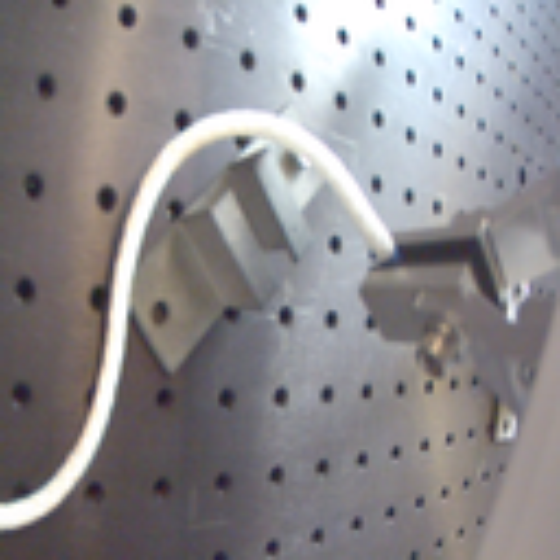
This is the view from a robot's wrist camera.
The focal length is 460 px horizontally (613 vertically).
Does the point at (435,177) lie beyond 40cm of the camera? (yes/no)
no
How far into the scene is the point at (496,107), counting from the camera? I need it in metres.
approximately 0.289m
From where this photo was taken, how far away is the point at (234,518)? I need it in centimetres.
approximately 16.9cm
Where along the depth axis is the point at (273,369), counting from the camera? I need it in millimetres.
approximately 180mm
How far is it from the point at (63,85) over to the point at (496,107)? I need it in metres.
approximately 0.274m
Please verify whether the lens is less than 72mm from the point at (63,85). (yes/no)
no
